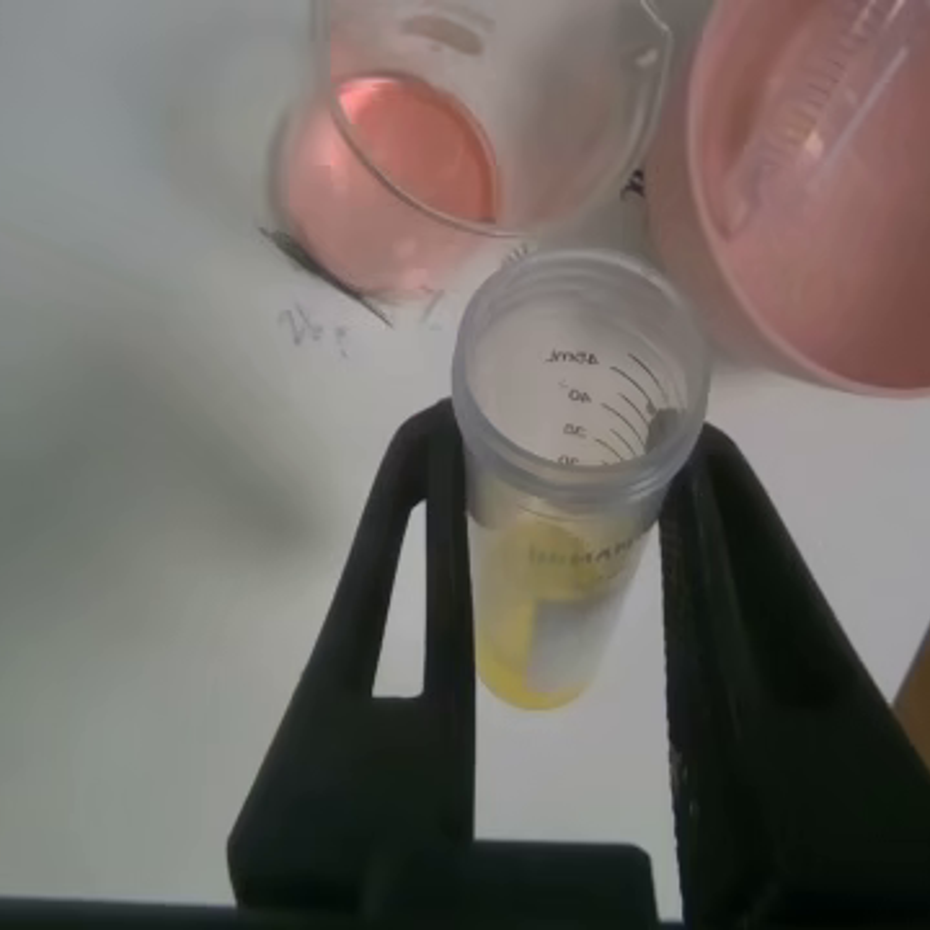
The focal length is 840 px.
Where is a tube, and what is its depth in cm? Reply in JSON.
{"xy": [561, 608], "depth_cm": 12.9}
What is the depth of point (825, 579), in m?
0.342
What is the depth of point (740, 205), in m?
0.311
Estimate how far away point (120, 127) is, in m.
0.252
